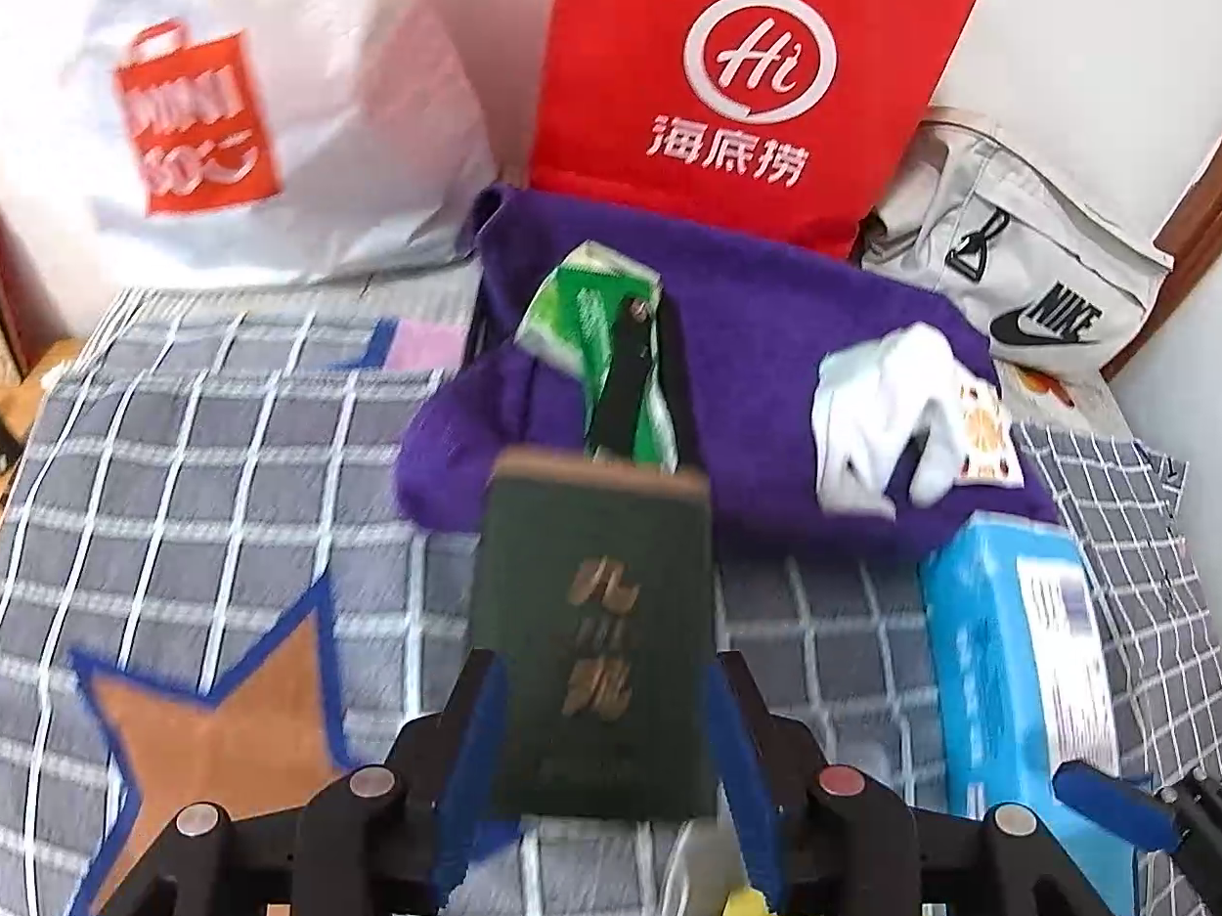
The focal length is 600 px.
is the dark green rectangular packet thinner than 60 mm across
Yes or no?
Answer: no
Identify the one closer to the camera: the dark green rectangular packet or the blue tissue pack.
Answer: the dark green rectangular packet
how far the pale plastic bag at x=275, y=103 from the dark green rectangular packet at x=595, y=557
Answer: approx. 227 mm
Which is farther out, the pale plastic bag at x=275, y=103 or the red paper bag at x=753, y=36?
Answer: the red paper bag
